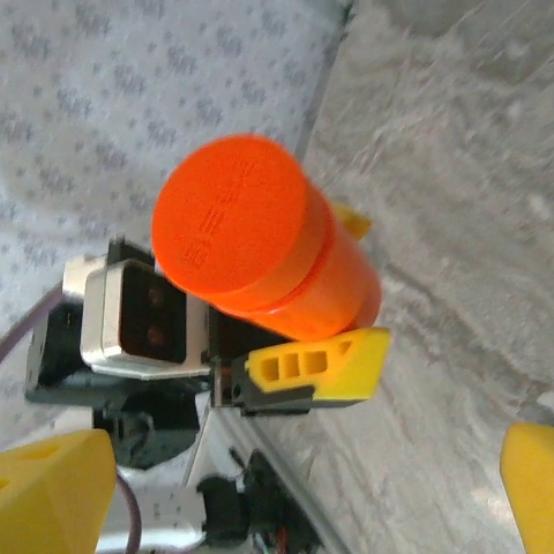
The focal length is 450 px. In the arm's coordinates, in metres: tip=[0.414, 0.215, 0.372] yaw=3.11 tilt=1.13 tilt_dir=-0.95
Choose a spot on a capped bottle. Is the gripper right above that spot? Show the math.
Capped bottle: pixel (256, 242)
Going straight down, the gripper lands: right of the picture
Error right in the picture: about -0.018 m
Error up in the picture: about 0.052 m
Picture right, in the arm's axes = (cos(yaw), sin(yaw)) = (cos(3.11), sin(3.11)) = (-1.000, 0.032)
Picture up, in the arm's axes = (-sin(yaw), cos(yaw)) = (-0.032, -1.000)
Move = error right * picture right + error up * picture up = -0.018 * (-1.000, 0.032) + 0.052 * (-0.032, -1.000) = (0.016, -0.053) m
Goal = tip + move = (0.414, 0.215) + (0.016, -0.053) = (0.430, 0.162) m
Length of the move = sqrt(0.016^2 + (-0.053)^2) = 0.055 m
Lined up (within 0.02 m)? 0.055 >= 0.02, so no
